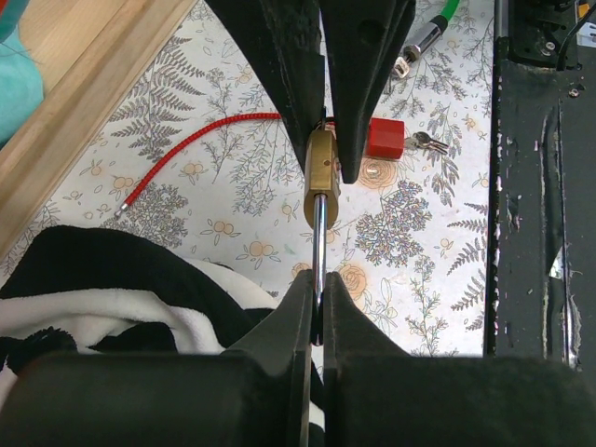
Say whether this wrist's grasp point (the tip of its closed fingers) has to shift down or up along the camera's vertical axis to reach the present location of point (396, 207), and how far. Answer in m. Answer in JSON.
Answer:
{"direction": "up", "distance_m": 0.035}

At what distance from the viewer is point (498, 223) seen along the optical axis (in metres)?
0.344

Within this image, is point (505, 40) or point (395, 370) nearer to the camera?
point (395, 370)

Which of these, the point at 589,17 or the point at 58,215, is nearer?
the point at 58,215

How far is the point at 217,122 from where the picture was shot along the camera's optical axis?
1.216 feet

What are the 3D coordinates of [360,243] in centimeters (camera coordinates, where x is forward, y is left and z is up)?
(33.9, -5.4, -1.7)

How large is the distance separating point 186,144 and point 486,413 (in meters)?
0.364

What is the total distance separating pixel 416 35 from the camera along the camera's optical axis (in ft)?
1.283

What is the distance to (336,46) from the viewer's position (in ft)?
0.397

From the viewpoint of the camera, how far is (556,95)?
1.268ft

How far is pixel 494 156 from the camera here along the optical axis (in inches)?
14.44

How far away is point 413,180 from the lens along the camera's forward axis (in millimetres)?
358

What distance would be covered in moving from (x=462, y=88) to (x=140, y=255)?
0.335 m

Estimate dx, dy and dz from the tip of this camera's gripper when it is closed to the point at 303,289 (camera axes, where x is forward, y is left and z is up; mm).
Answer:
(-27, 7, 0)

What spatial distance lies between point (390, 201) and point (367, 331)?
27.5 cm

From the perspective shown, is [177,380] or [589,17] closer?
[177,380]

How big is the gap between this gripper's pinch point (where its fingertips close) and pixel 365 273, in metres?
0.189

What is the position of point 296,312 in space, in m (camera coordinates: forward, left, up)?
(0.101, 0.000, -0.022)

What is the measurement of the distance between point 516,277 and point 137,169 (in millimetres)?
340

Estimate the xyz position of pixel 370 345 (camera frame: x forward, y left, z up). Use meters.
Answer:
(0.079, -0.015, -0.025)

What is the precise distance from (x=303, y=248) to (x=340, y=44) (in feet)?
0.752

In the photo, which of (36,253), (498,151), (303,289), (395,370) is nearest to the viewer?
(395,370)

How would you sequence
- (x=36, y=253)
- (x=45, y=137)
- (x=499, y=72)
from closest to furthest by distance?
1. (x=36, y=253)
2. (x=45, y=137)
3. (x=499, y=72)

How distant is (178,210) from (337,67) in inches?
9.81

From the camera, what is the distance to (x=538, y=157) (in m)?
0.365

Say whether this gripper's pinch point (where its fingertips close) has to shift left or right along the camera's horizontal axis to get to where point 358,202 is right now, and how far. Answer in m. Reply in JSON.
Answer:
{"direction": "right", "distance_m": 0.045}

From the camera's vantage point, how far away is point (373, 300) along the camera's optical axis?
32.3 centimetres
